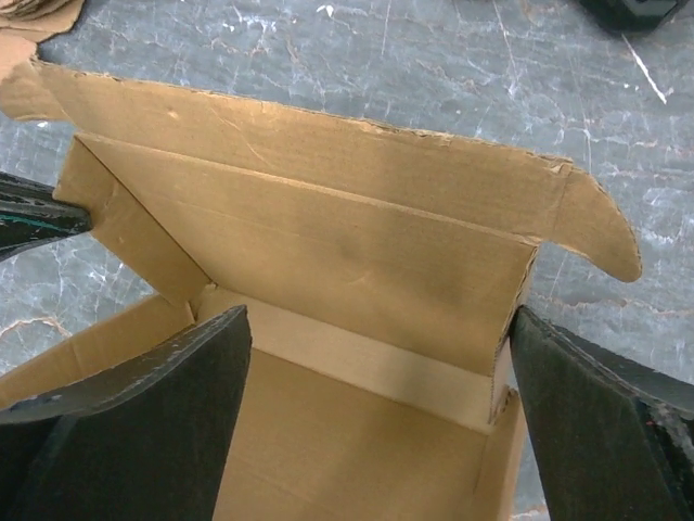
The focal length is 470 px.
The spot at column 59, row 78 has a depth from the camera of 172 millimetres.
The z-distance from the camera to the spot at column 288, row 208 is 181 millimetres.
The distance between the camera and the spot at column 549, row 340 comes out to 108 millimetres.
